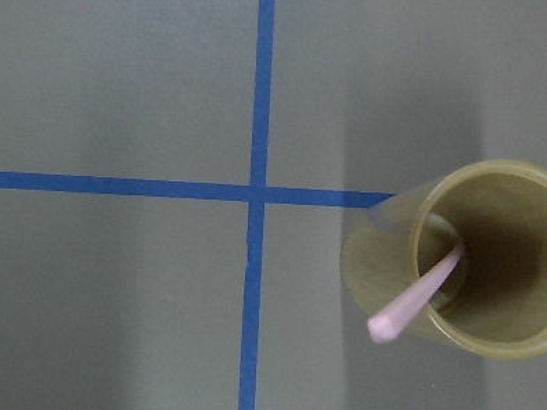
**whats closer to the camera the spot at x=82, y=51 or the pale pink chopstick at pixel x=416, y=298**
pale pink chopstick at pixel x=416, y=298

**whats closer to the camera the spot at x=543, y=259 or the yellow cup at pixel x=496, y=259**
spot at x=543, y=259

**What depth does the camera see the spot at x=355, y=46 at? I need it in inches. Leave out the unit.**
16.2

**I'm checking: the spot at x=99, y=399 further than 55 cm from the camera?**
no

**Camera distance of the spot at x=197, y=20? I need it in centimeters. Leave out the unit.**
40.1

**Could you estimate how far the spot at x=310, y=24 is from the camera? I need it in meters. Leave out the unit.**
0.409

